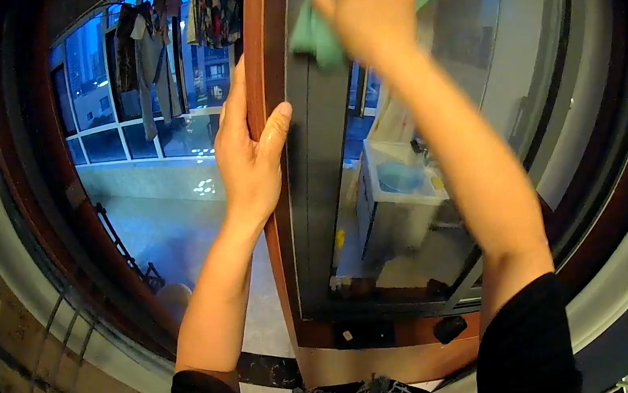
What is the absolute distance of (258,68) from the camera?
18.2 centimetres

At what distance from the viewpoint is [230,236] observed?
0.742 feet

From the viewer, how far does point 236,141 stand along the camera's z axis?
197 mm

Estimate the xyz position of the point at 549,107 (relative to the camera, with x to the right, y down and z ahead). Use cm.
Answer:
(37.5, -15.4, 24.0)

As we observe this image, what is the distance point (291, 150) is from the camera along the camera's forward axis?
1.076ft

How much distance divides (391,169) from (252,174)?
157.7 centimetres

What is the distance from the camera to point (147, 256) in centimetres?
161.6

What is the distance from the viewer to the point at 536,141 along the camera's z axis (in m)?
0.28

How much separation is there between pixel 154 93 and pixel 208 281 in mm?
1883

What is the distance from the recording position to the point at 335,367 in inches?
37.77

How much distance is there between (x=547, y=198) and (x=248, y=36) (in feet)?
3.18

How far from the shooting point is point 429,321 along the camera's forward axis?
1.823 ft

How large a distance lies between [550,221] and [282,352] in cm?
156.3

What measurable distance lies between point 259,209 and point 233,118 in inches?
3.38

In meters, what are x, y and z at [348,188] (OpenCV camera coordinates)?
(0.311, -0.072, 2.229)

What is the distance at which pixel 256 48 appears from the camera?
0.557 feet

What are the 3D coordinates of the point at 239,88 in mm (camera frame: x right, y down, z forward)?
(-65, -92, 190)
